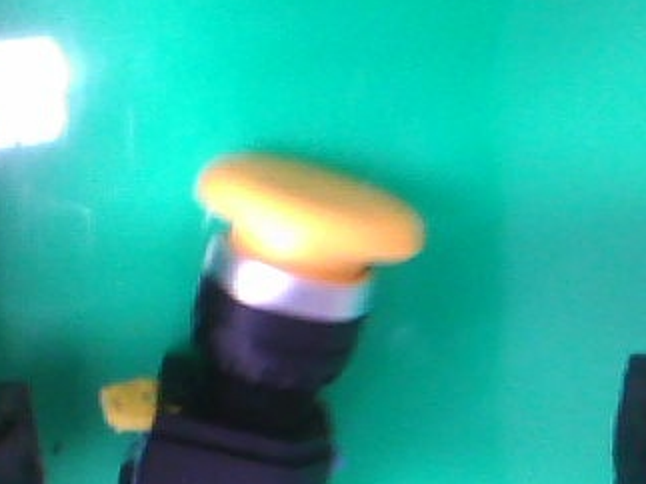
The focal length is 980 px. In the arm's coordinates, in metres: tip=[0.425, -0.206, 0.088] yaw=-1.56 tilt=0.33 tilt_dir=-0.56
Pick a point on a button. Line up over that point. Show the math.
Button: at (269, 383)
Where the gripper would land: (299, 362)
Offset right in the picture ≈ -0.004 m
Offset up in the picture ≈ -0.003 m
Picture right, in the arm's axes = (cos(yaw), sin(yaw)) = (cos(-1.56), sin(-1.56)) = (0.011, -1.000)
Picture up, in the arm's axes = (-sin(yaw), cos(yaw)) = (1.000, 0.011)
Move = offset right * picture right + offset up * picture up = -0.004 * (0.011, -1.000) + (-0.003) * (1.000, 0.011) = (-0.003, 0.004) m
Goal = tip + move = (0.425, -0.206) + (-0.003, 0.004) = (0.422, -0.202) m
Length of the move = sqrt((-0.003)^2 + 0.004^2) = 0.005 m
Already lined up (within 0.02 m)? 0.005 < 0.02, so yes
